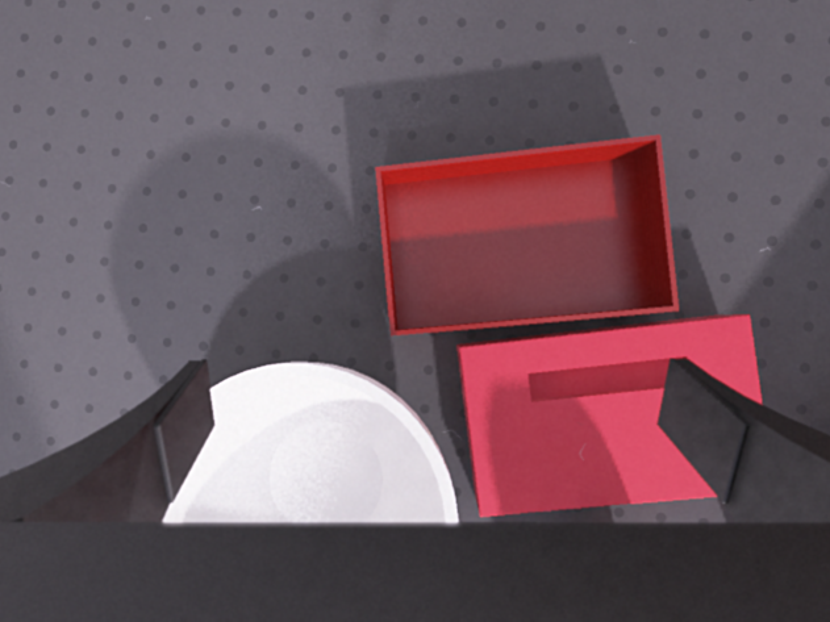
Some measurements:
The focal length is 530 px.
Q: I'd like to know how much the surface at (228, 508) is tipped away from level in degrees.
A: 50
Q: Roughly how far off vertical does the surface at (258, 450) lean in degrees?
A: 51
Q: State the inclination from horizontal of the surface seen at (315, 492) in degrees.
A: 0
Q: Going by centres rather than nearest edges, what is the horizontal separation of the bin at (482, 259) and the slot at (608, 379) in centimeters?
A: 8
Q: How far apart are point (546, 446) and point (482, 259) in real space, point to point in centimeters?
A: 10
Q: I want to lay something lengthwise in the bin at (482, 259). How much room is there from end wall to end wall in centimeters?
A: 13
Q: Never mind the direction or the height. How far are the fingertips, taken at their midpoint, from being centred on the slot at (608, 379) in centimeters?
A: 8
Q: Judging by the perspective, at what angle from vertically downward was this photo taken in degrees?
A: 2
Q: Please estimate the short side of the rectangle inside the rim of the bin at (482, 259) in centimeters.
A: 8
